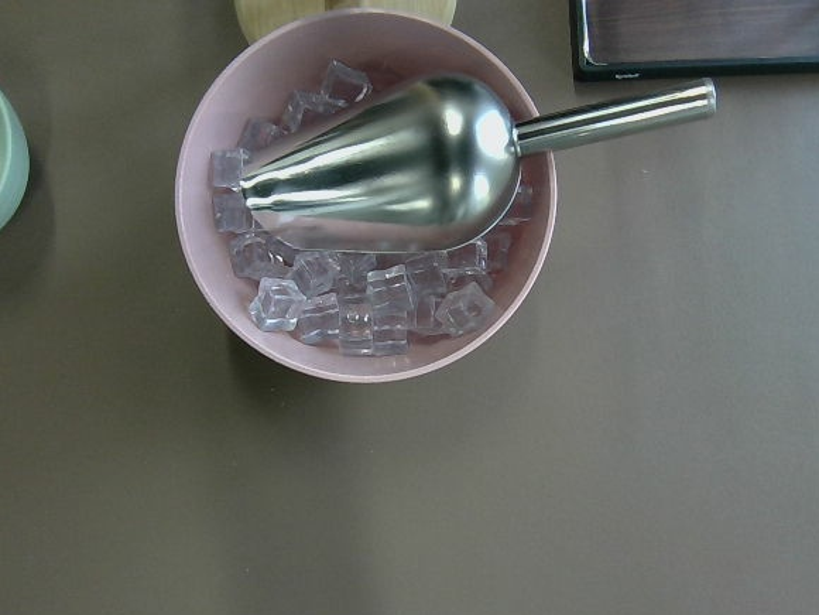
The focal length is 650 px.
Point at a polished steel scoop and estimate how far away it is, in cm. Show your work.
Location: (415, 173)
Edges: (446, 75), (509, 205)
Size in the image = √((509 − 446)² + (205 − 75)²) = 144 px
Real size ≈ 7.3 cm
Depth = focal length × real size / size in the image = 650 × 7.3 / 144 = 33.0 cm
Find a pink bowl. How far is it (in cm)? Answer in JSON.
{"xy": [376, 41], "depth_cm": 36.8}
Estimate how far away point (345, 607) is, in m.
0.420
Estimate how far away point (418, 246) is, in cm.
35.7
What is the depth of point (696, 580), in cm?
42.1
